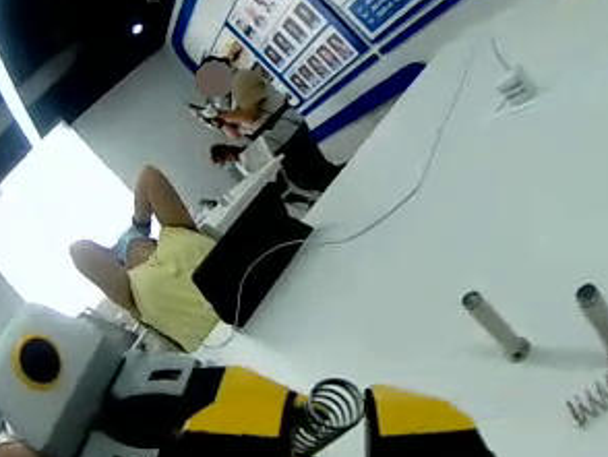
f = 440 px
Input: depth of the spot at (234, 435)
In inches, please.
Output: 3.2
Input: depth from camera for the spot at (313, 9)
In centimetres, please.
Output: 291.9
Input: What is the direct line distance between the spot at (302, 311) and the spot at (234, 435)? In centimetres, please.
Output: 48.6
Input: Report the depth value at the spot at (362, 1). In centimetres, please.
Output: 258.9
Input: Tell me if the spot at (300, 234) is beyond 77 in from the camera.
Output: no
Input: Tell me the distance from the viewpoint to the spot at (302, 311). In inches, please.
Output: 22.1
